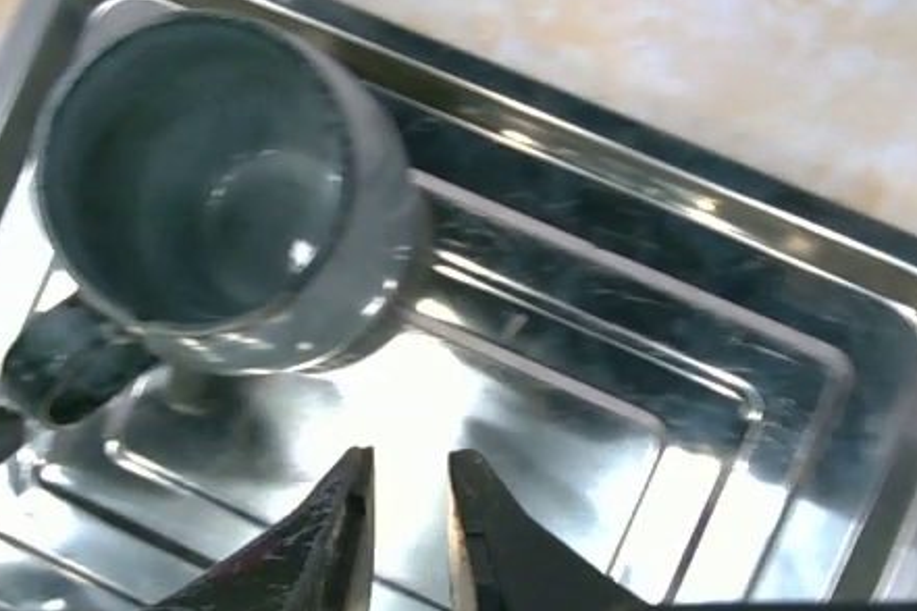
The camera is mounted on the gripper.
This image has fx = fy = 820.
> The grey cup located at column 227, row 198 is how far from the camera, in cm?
approximately 27.2 cm
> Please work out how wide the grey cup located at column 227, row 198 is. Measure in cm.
approximately 9.0 cm
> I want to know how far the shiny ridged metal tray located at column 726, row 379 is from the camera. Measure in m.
approximately 0.266 m
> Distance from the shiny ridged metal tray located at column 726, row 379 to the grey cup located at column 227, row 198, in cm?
approximately 17.5 cm
